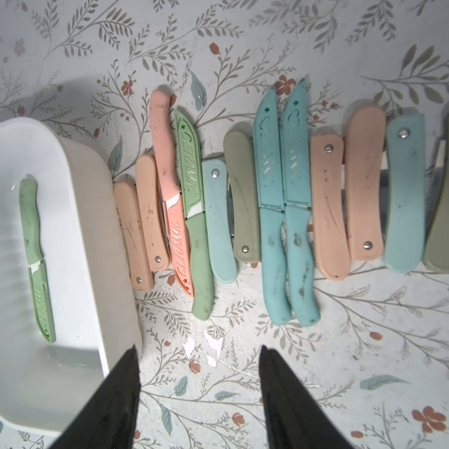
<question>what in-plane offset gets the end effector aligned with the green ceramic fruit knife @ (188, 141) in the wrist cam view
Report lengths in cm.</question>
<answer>1.5cm left and 4.8cm up, roughly.</answer>
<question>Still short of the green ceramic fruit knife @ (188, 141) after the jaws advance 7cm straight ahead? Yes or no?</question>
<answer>Yes</answer>
